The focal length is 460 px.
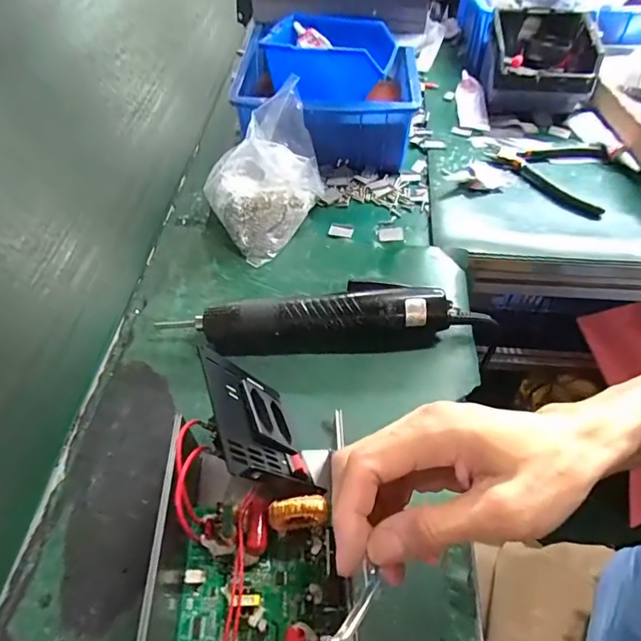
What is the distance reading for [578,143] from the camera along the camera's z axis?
550 mm

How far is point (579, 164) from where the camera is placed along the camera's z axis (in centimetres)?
52.7

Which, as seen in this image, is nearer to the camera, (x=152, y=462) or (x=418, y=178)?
(x=152, y=462)

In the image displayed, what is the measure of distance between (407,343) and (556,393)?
2.787ft

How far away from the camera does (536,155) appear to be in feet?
1.75

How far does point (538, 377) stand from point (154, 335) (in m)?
0.96

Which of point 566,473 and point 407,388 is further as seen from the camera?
point 407,388

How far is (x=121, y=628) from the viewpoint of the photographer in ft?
0.88

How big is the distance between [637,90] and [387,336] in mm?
471

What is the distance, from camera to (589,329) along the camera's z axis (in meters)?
0.90

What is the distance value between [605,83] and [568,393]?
2.369ft

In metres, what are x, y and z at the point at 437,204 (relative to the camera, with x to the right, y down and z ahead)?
(0.124, -0.124, 0.492)

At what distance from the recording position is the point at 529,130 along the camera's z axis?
57.3 cm

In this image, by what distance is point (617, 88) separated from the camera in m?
0.57

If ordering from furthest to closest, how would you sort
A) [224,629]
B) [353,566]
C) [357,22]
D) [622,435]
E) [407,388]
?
[357,22] → [407,388] → [224,629] → [622,435] → [353,566]

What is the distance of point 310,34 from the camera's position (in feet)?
1.66

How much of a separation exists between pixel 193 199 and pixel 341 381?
27.0 cm

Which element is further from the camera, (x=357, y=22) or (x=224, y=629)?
(x=357, y=22)

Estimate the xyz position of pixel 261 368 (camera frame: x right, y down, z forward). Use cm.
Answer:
(-4.7, 3.8, 36.9)

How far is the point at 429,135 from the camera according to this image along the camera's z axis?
1.862ft

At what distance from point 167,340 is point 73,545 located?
6.26 inches

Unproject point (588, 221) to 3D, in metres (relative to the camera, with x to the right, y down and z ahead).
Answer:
(0.277, -0.102, 0.477)

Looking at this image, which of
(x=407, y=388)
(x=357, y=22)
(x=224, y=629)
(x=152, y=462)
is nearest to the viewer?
(x=224, y=629)
